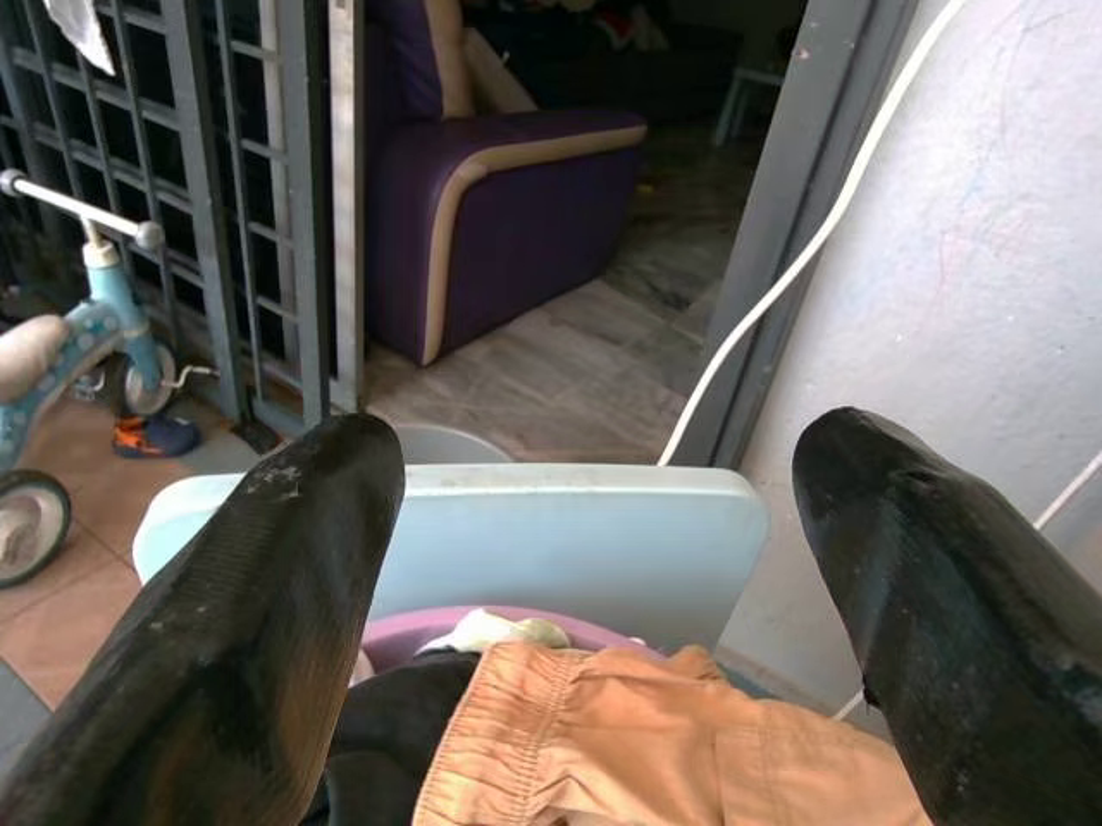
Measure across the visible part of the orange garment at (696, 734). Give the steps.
True size ≈ 16.8 cm
Endpoints: (446, 734), (863, 734)
Size in the image = 863 - 446 = 417 px
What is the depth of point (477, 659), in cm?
32.1
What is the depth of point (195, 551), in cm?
6.3
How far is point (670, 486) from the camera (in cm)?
42.1
